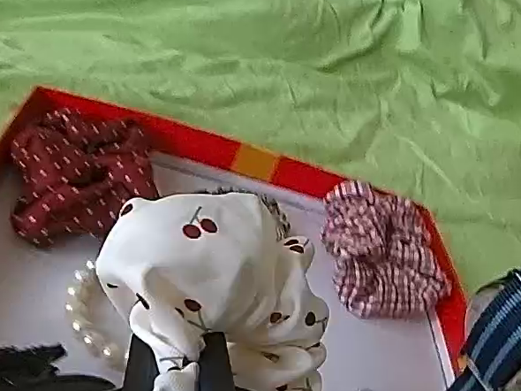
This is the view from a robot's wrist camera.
Discarding the one that sits lower in the picture, which of the white scrunchie at (185, 265) or the dark-red scrunchie at (83, 165) is kept? Format: JSON
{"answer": "the dark-red scrunchie"}
To bring the camera into contact with one of the dark-red scrunchie at (83, 165) or the white scrunchie at (185, 265), which needs less travel? Format: JSON
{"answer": "the white scrunchie"}
In the camera image, which way does the gripper travel when it goes straight from the dark-red scrunchie at (83, 165) over to the white scrunchie at (185, 265): right or left? Format: JSON
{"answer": "right"}
Starting at the camera, which would the arm touch after the shorter straight move, the white scrunchie at (185, 265) or the dark-red scrunchie at (83, 165)? Format: JSON
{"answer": "the white scrunchie"}
If I'm looking into the lens and want the dark-red scrunchie at (83, 165) moved next to the white scrunchie at (185, 265), do I move it to my left or right? Format: JSON
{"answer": "left"}
If air were blown at the red-rimmed white tray at (14, 286) from the photo's middle outward, which way would the red-rimmed white tray at (14, 286) be pushed, right or left? Format: JSON
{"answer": "left"}
